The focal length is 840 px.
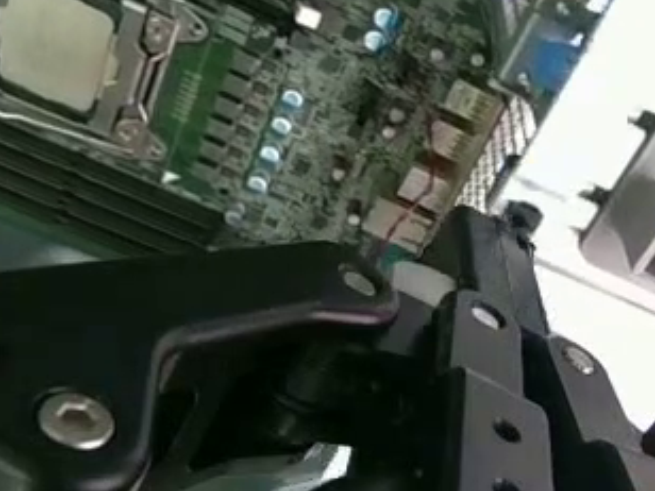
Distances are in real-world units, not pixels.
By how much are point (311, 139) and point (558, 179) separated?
178mm

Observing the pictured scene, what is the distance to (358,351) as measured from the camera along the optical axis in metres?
0.11

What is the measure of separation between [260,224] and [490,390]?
287mm

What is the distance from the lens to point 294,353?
0.11m

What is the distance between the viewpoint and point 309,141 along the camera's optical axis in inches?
14.09

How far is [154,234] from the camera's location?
15.24 inches

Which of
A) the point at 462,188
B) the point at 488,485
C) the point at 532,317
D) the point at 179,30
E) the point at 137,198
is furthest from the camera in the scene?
the point at 137,198

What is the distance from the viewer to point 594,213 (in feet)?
1.23

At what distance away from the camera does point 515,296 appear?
0.14 metres

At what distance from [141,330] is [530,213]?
128 millimetres

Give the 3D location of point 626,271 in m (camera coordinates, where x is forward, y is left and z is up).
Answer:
(0.380, -0.139, -0.012)

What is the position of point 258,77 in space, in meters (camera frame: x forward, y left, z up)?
(0.348, 0.027, 0.067)

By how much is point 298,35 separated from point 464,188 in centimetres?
8.8

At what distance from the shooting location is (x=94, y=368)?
0.08 m

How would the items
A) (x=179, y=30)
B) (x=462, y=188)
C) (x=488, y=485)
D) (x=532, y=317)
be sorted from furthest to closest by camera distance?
(x=179, y=30) > (x=462, y=188) > (x=532, y=317) > (x=488, y=485)

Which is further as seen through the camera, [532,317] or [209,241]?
[209,241]

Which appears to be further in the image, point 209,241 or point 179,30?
point 209,241

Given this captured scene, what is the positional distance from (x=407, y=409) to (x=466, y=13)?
246mm

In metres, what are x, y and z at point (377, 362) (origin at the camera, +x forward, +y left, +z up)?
(0.110, -0.007, -0.015)

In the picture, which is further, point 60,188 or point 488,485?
point 60,188

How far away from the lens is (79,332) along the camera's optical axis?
0.08 metres

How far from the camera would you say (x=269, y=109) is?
1.161 ft

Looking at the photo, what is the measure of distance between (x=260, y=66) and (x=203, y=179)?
5.5cm
